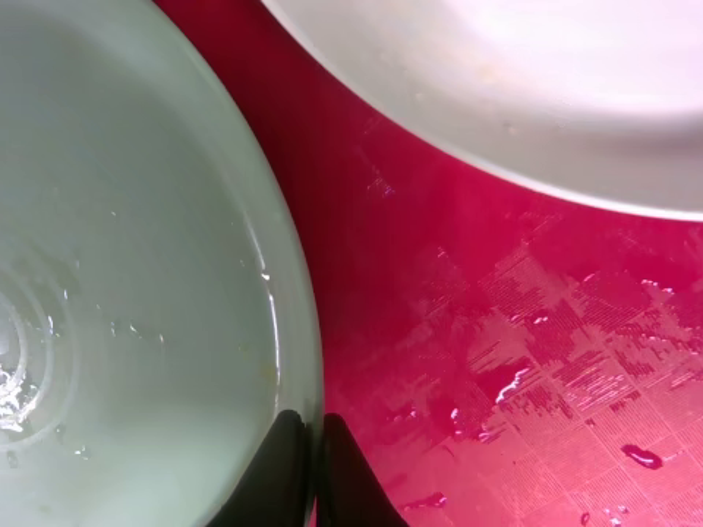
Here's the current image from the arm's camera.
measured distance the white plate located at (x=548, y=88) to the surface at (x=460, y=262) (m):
0.036
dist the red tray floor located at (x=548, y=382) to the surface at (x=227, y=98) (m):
0.090
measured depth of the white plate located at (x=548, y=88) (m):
0.091
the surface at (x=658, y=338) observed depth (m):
0.100
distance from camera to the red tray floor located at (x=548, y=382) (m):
0.103
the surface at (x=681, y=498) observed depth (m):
0.105
